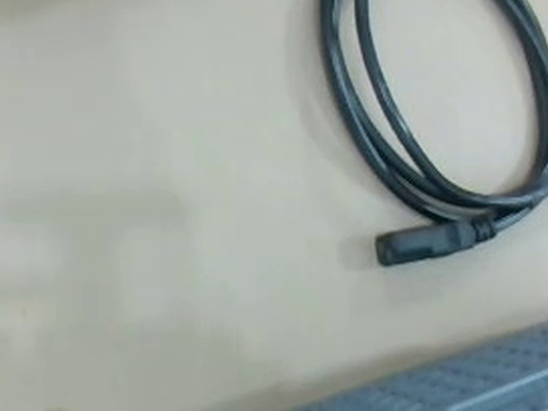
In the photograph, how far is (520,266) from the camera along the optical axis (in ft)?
1.235

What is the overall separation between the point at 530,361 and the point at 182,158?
0.592 feet

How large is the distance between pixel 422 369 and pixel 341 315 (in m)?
0.051

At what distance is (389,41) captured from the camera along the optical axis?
1.174 feet

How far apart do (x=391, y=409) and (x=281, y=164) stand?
12.1 centimetres

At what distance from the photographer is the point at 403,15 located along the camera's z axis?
1.186ft

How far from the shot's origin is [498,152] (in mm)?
375

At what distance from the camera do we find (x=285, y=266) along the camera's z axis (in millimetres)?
335

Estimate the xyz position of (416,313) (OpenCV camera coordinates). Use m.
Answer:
(0.070, 0.052, 0.355)

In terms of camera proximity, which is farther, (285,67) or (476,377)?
(285,67)

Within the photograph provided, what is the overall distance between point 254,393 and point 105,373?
69mm

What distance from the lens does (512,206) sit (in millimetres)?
360

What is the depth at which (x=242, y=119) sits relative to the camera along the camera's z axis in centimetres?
33.3

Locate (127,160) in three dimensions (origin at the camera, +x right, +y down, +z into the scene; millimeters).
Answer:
(-63, -20, 316)

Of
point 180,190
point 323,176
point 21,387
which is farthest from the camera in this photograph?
point 323,176

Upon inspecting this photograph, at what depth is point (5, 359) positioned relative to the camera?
294 mm

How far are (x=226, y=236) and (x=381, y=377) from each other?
0.103 metres

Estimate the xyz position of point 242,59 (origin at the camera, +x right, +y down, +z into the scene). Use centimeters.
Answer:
(-1.4, -6.7, 33.4)

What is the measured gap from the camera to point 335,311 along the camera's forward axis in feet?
1.121

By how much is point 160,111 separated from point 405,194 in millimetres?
122

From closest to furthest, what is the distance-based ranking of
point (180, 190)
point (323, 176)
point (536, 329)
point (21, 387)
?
point (21, 387) < point (180, 190) < point (323, 176) < point (536, 329)

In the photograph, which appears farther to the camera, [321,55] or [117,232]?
[321,55]

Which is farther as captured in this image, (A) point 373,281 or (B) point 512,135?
(B) point 512,135
